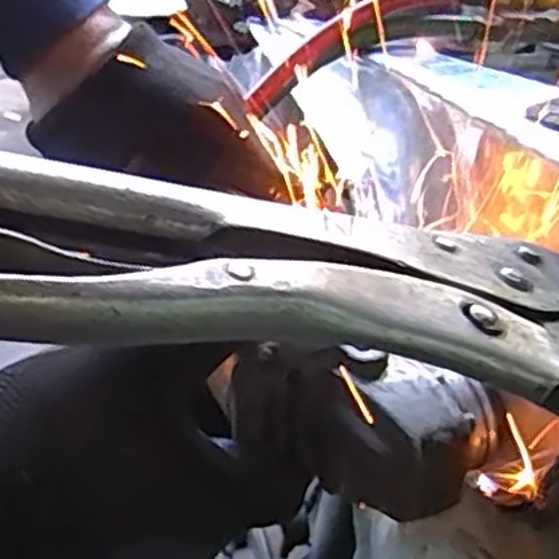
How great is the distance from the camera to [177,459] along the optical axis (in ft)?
0.88

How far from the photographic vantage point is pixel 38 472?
9.58 inches

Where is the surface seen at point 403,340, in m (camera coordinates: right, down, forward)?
(0.027, 0.013, 0.177)

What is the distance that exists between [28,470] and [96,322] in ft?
0.38

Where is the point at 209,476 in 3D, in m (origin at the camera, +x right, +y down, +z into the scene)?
(-0.023, 0.066, 0.270)

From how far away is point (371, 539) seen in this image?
0.45 meters

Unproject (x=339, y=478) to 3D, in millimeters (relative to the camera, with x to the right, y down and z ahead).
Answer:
(21, 70, 284)

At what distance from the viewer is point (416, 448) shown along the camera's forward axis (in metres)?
0.26

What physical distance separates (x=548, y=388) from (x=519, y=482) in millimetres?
98

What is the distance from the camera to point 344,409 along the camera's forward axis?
27.2cm

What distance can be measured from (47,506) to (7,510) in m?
0.01

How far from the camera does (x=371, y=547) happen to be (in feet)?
1.48

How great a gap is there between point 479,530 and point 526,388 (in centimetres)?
17.8

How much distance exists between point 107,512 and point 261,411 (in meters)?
0.06

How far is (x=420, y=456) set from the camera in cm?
26.1

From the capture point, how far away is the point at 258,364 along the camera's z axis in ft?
0.92

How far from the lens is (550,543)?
291mm

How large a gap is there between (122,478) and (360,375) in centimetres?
8.4
